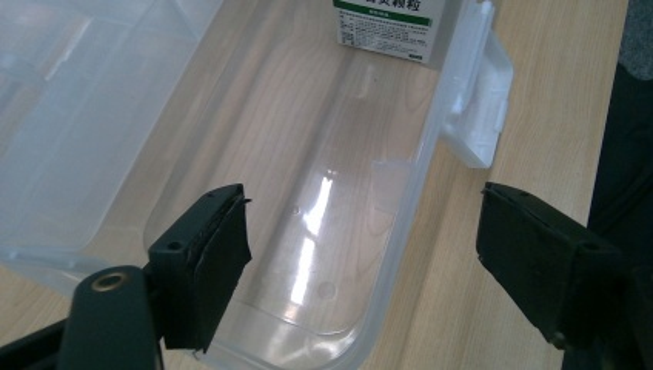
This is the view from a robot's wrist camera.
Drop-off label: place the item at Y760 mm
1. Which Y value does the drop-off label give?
Y760 mm
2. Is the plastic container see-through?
Yes, you can see the wood grain through it.
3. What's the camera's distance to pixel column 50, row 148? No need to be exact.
roughly 287 mm
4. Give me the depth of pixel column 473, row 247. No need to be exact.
roughly 219 mm
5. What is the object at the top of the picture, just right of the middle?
It is a white and green box with printed writing on it.
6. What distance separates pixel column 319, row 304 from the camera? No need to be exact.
roughly 223 mm
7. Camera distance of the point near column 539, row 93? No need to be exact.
roughly 242 mm
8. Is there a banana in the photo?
No, there isn't.
